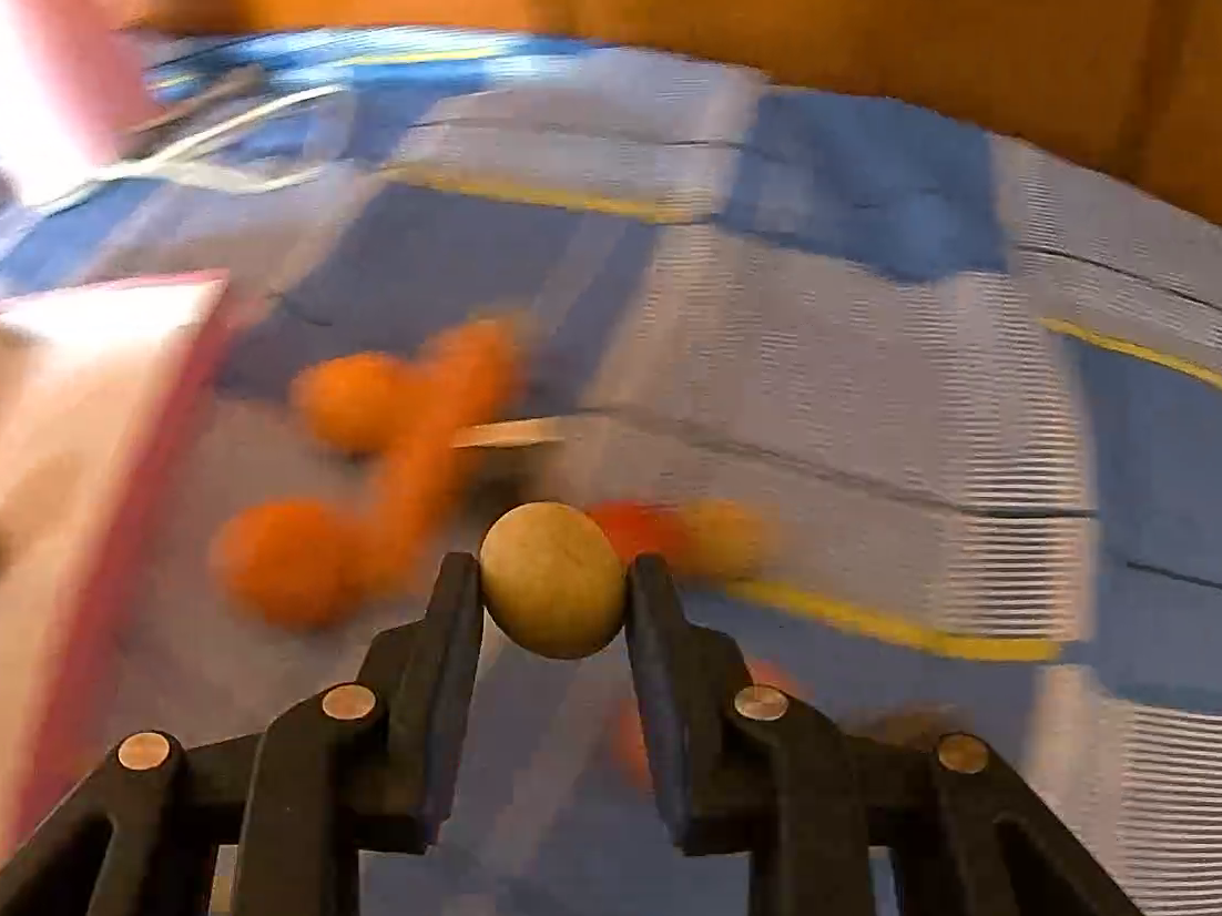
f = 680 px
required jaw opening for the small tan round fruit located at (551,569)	24 mm
